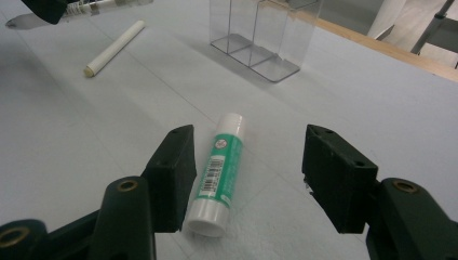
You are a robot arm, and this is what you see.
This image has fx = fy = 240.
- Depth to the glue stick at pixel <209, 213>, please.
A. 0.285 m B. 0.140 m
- B
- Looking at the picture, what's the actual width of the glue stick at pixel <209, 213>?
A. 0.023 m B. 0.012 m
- A
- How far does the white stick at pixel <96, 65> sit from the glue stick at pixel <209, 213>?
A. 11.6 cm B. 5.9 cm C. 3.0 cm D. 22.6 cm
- D
